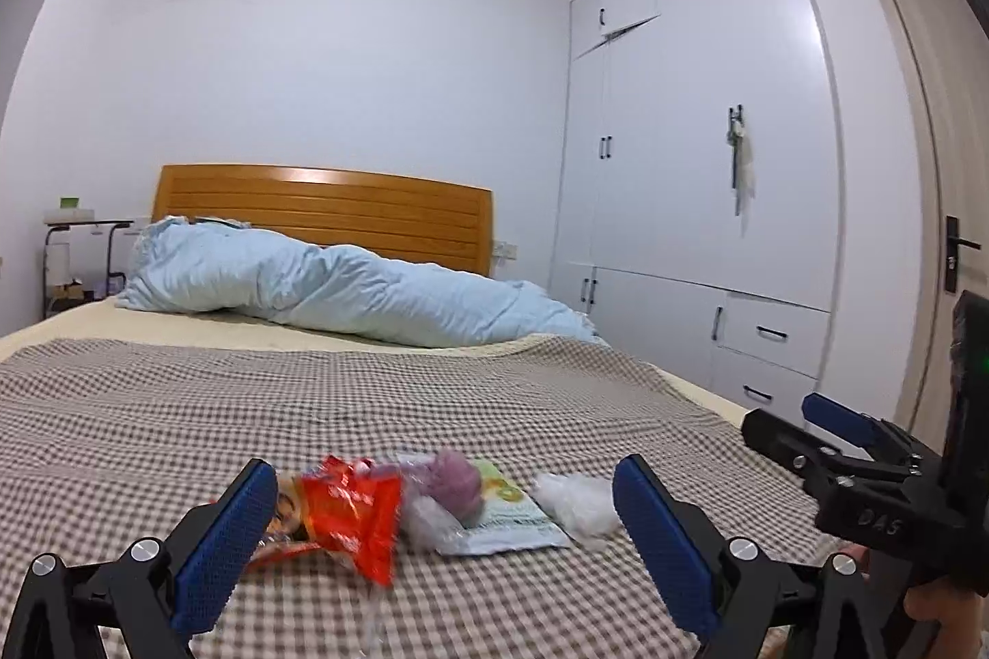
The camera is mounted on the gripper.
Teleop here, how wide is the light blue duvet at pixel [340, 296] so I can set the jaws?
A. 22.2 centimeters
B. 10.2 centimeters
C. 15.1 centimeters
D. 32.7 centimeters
A. 22.2 centimeters

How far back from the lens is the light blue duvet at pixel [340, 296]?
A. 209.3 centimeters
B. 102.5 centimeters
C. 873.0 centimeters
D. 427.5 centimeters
B. 102.5 centimeters

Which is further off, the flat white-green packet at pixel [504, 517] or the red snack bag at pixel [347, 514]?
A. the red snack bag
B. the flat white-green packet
B. the flat white-green packet

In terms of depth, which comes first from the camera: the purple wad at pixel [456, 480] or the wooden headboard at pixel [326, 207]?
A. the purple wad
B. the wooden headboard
A. the purple wad

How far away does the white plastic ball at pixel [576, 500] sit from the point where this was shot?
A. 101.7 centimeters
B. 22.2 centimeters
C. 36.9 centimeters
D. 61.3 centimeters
C. 36.9 centimeters

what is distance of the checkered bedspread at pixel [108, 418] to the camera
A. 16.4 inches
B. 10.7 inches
A. 16.4 inches

